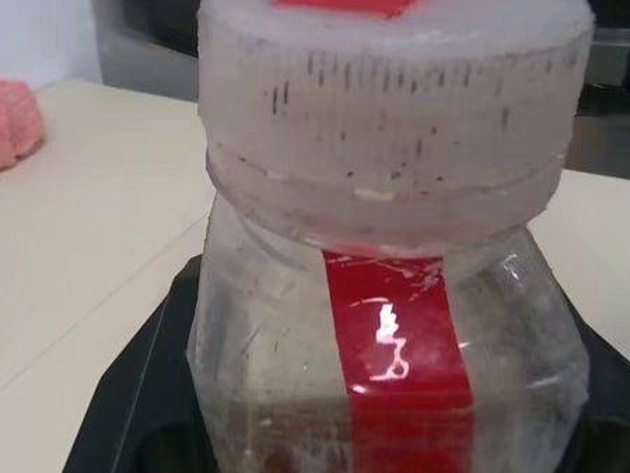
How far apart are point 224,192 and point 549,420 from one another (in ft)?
0.143

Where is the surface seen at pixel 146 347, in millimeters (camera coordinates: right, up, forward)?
(-21, -14, 68)

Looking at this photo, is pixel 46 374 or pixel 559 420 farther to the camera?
pixel 46 374

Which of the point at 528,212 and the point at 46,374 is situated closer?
the point at 528,212

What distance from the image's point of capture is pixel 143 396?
2.46 inches

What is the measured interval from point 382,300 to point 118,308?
356 mm

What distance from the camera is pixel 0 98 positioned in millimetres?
553

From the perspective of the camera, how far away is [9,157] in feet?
1.825

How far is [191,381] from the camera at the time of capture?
0.064 meters

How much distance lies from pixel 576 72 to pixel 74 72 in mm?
895

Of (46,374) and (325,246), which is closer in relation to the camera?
(325,246)

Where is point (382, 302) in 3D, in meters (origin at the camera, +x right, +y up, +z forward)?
(0.007, -0.007, 0.060)

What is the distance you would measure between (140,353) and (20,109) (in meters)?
0.607

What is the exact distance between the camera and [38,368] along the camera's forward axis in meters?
0.335

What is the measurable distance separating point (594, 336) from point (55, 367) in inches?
13.22

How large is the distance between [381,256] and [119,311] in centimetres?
35.4

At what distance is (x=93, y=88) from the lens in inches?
30.91

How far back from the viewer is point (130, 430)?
60 mm

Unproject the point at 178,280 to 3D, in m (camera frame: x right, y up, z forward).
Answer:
(-0.018, -0.006, 0.075)

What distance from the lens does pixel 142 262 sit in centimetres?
43.0

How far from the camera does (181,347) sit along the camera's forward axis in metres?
0.067
